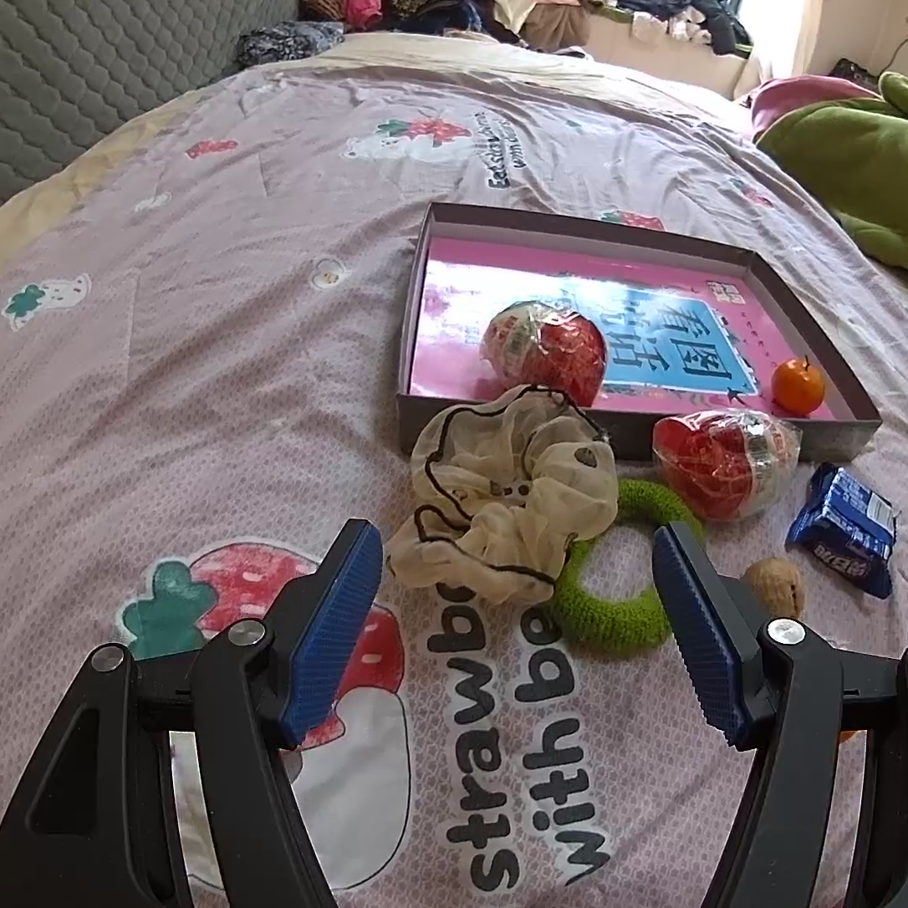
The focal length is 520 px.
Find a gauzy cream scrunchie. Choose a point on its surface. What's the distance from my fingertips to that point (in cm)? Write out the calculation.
Where the fingertips would meet: at (521, 529), depth ≈ 13.1 cm
Gauzy cream scrunchie: at (513, 479), depth ≈ 20.2 cm
Ahead = object depth - fingertip depth = 20.2 - 13.1 = 7.1 cm
Right of the fingertips ≈ -0.3 cm
Down from the fingertips ≈ -0.1 cm
Distance = √(ahead² + right² + down²) = √(7.1² + (-0.3)² + (-0.1)²) = 7.1 cm
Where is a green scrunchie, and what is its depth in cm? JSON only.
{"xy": [620, 626], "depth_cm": 17.4}
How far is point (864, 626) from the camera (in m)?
0.206
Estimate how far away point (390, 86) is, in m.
0.711
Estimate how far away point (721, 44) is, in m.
2.270
